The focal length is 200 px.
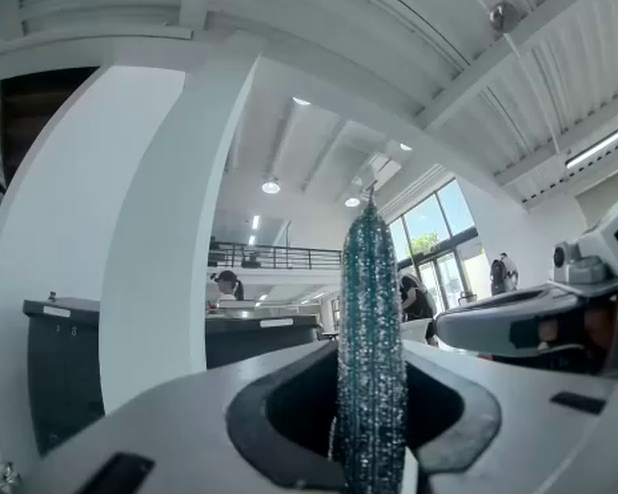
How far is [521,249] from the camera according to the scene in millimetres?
2909

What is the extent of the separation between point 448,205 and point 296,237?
5192 mm

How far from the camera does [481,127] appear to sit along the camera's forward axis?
58.13 inches

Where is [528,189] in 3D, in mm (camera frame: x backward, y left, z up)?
(-2442, -4412, 1178)

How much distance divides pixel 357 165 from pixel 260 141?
2928 millimetres

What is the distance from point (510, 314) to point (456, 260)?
6.268 meters

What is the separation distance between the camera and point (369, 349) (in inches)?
2.46

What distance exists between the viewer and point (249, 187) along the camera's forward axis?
6.436 m

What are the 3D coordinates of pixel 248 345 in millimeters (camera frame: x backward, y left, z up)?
(-717, 234, -362)

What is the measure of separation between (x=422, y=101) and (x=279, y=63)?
1.310m

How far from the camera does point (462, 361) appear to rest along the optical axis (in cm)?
5.8

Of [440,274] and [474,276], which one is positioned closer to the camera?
[474,276]

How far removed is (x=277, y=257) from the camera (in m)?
7.006

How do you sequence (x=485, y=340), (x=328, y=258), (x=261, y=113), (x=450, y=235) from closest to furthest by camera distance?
(x=485, y=340), (x=261, y=113), (x=450, y=235), (x=328, y=258)

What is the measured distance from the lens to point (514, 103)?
1.055 meters

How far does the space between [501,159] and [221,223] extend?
23.998 feet

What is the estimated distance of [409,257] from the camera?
21.282 feet

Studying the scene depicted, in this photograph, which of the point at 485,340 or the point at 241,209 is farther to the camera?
the point at 241,209

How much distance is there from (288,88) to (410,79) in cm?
102.2

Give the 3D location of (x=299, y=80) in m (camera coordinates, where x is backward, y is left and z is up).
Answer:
(-1.091, 0.121, 1.081)

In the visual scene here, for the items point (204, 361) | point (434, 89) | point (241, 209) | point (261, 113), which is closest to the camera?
point (204, 361)

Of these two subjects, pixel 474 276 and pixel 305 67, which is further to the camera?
pixel 474 276

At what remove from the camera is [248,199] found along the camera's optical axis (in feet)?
21.211
